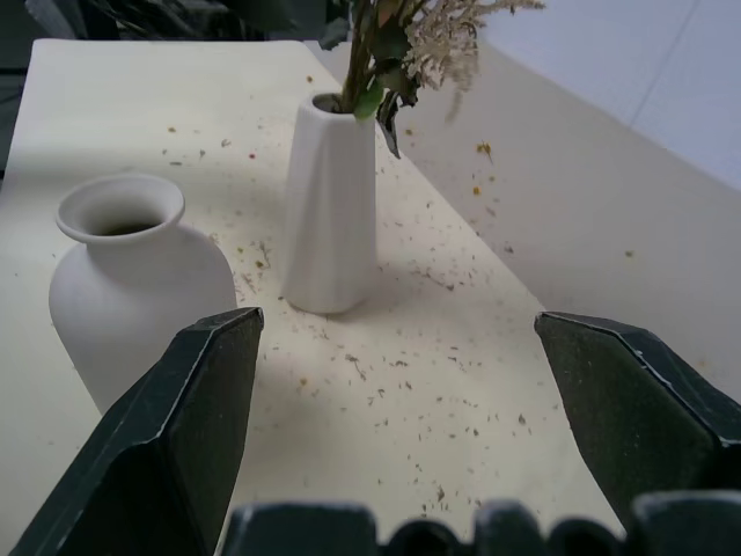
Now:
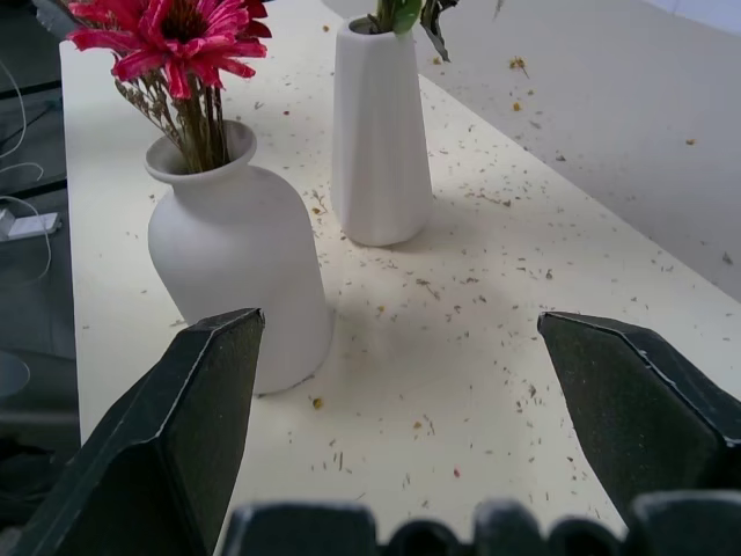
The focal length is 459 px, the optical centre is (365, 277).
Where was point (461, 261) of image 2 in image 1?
[394, 341]
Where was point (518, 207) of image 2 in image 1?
[460, 293]
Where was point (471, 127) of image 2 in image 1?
[430, 204]
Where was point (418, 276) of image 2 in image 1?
[348, 350]
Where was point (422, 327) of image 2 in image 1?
[341, 407]
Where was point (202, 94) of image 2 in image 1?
moved
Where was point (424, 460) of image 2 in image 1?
out of view
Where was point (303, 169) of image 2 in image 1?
[256, 218]
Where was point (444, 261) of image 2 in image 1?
[377, 338]
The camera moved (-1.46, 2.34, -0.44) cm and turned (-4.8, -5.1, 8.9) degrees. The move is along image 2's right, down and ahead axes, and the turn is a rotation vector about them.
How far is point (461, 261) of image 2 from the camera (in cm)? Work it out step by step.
Match in image 1: (394, 341)
Lens distortion: small
Without the rotation = (394, 341) rotated by (4.8, 5.1, -8.9) degrees = (441, 294)
Shift in y = 294 - 261 = 33 px
Pixels from centre = 294 - 277 = 17 px
Depth = (focal length * move down - pixels from centre * move ahead) / shift = (459 * 2.34 - 17 * (-0.44)) / 33 = (1074.06 - (-7.48)) / 33 = 1081.54 / 33 = 32.8 cm
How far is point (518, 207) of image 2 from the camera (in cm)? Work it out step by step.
Match in image 1: (460, 293)
Lens distortion: small
Without the rotation = (460, 293) rotated by (4.8, 5.1, -8.9) degrees = (502, 236)
Shift in y = 236 - 207 = 29 px
Pixels from centre = 236 - 277 = -41 px
Depth = (focal length * move down - pixels from centre * move ahead) / shift = (459 * 2.34 - (-41) * (-0.44)) / 29 = (1074.06 - 18.04) / 29 = 1056.02 / 29 = 36.4 cm
